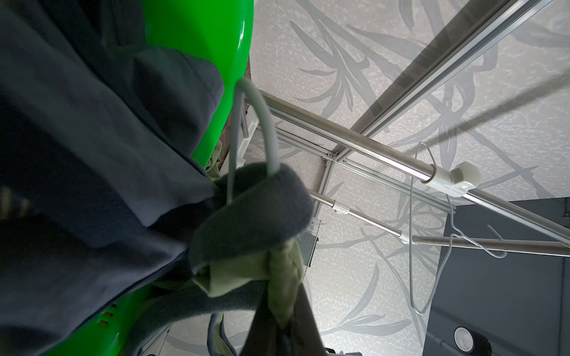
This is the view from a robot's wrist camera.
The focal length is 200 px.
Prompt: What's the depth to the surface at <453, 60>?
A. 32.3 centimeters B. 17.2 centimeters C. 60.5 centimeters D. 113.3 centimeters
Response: A

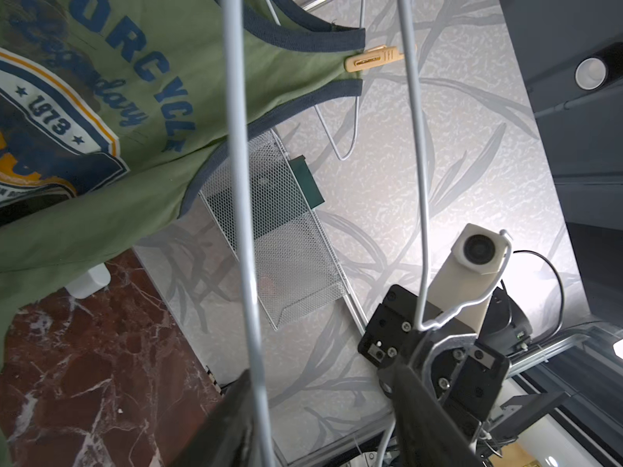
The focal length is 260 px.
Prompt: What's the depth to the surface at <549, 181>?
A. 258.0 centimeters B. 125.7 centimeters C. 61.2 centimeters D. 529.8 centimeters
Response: C

